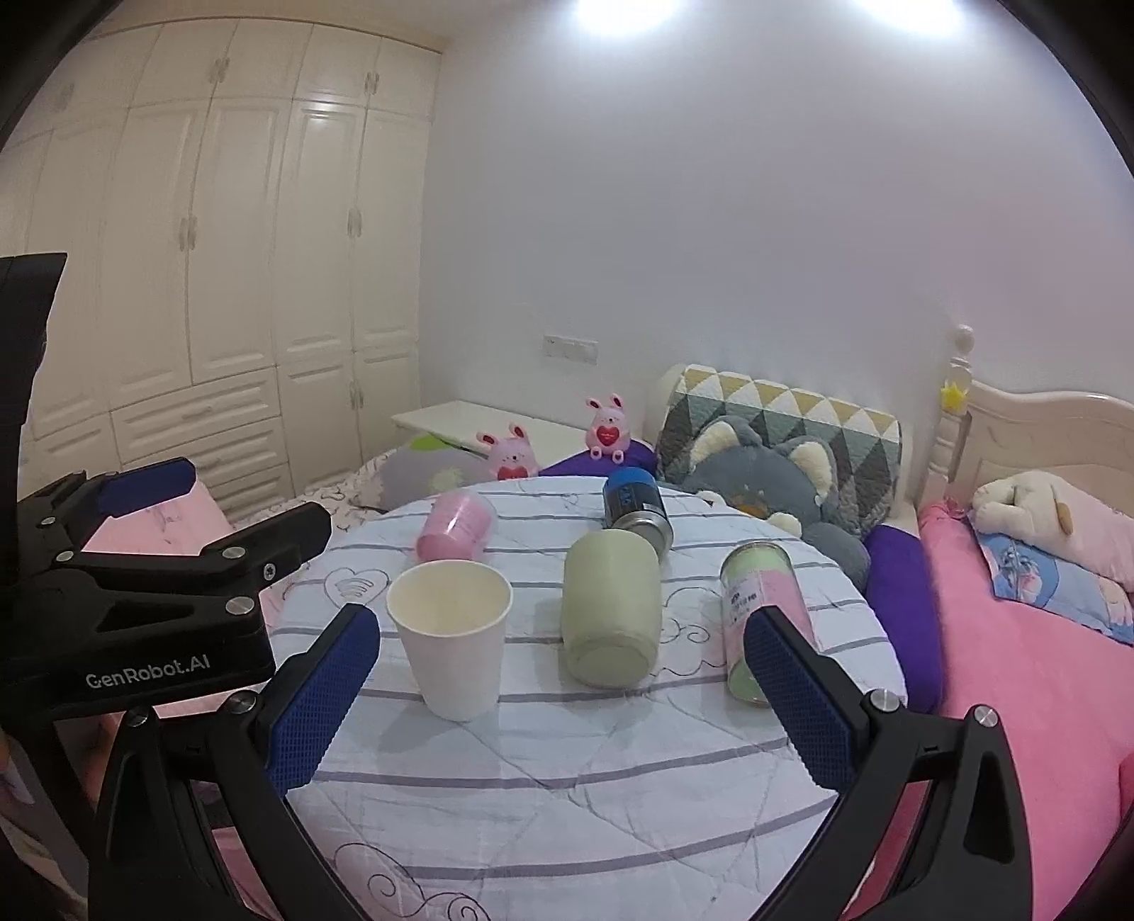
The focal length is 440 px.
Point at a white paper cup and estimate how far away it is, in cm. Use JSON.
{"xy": [451, 608], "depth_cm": 26.8}
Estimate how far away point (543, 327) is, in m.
1.588
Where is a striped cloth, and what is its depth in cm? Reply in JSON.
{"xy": [667, 798], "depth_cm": 19.5}
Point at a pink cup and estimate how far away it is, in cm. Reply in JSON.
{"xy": [458, 526], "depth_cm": 37.8}
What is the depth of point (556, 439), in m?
1.538
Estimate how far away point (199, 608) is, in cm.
7.2
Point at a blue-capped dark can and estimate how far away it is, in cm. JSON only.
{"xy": [631, 494], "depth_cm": 43.6}
